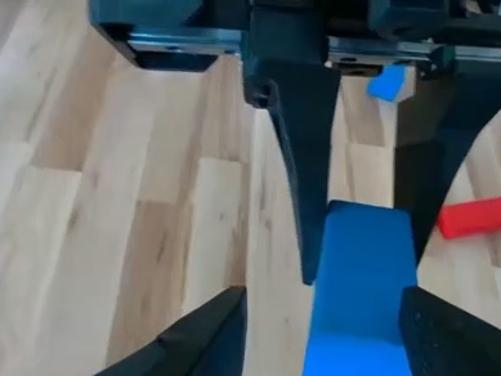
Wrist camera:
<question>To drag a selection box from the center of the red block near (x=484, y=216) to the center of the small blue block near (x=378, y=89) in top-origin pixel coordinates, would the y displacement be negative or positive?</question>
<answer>negative</answer>
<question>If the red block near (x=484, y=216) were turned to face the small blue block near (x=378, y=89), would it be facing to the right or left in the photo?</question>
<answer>left</answer>
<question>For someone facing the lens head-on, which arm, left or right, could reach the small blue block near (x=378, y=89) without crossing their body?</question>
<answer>left</answer>
